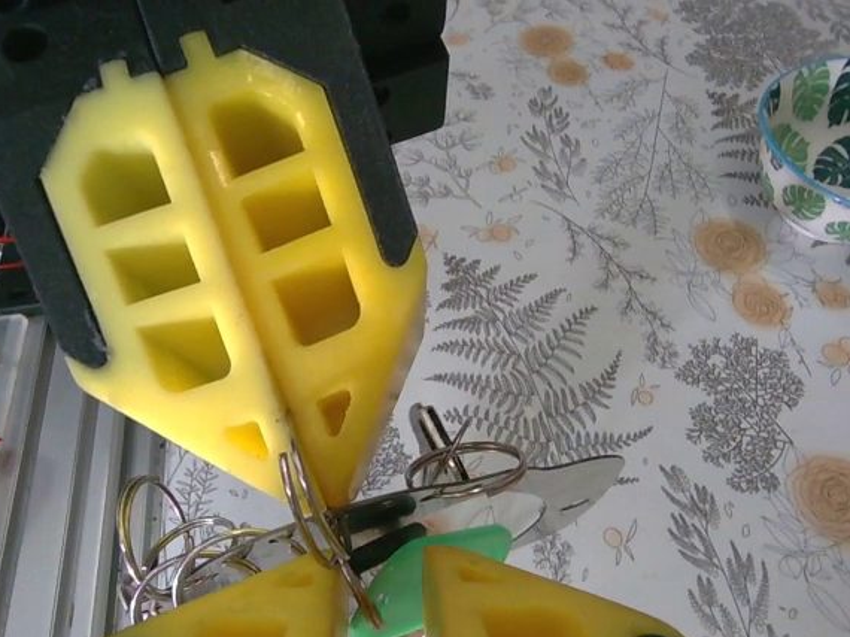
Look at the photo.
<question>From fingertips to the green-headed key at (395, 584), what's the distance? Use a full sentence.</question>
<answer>The gap between the jaw tips and the green-headed key at (395, 584) is about 0.007 metres.</answer>
